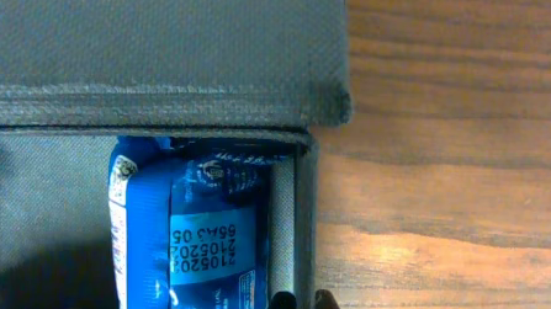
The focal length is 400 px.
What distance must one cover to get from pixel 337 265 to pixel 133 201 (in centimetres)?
8.4

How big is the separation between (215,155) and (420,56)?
8.7 centimetres

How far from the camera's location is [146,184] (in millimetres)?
94

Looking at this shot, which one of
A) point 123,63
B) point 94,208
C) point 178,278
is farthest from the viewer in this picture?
point 94,208

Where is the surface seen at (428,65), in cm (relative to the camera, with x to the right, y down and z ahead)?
(5.5, -3.2, 14.1)

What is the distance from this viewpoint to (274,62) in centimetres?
6.1

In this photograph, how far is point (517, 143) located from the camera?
0.474 feet

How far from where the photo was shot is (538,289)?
151 millimetres

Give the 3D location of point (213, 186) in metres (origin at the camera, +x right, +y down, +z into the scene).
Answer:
(-0.014, 0.008, 0.095)

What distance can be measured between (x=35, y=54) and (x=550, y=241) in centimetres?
17.5

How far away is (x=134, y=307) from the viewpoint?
9.5 centimetres

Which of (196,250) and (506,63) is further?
(506,63)

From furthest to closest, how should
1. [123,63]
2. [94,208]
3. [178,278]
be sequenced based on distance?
[94,208] > [178,278] > [123,63]

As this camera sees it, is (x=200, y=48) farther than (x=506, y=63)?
No

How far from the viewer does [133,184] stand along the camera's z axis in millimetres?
95

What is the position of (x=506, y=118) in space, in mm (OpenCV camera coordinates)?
(85, -13, 144)

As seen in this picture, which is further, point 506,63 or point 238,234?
point 506,63

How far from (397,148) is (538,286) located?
82 millimetres

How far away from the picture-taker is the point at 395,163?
14.5 centimetres

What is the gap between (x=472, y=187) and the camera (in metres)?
0.146

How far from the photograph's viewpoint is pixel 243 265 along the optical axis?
0.101m

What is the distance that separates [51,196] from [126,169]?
5.9cm

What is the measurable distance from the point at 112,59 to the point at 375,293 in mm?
128
